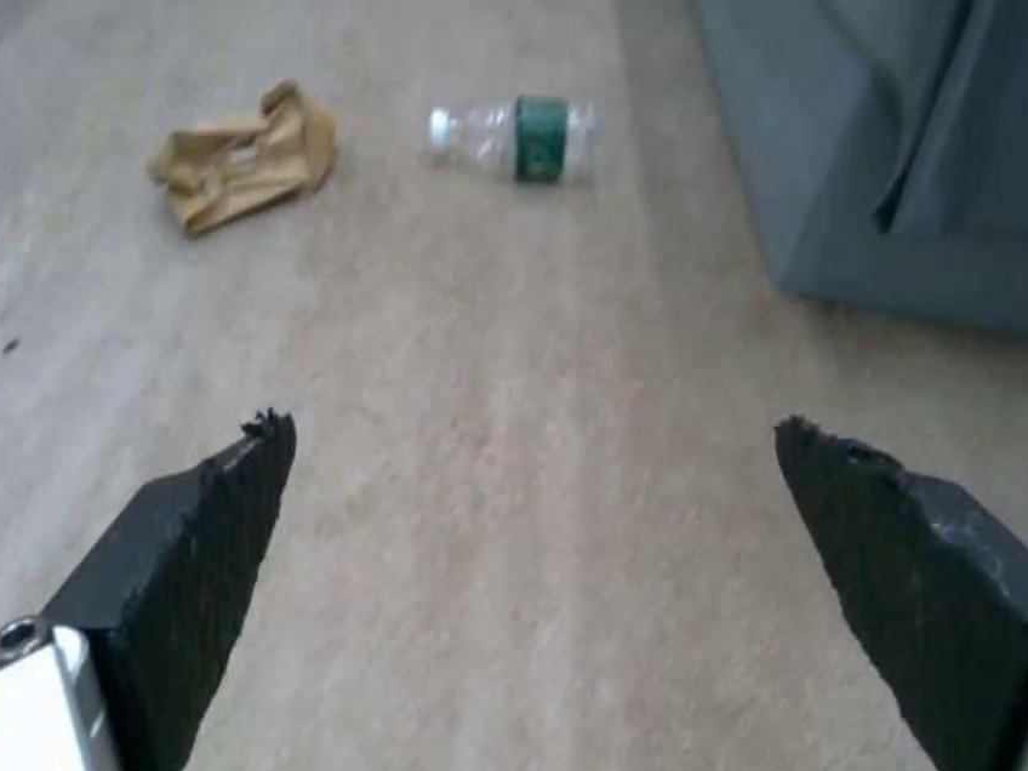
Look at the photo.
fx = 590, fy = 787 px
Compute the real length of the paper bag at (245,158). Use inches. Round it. 7
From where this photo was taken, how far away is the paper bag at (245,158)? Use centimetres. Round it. 55
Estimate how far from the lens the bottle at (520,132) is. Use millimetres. 604
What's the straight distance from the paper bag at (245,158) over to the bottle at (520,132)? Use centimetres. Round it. 27
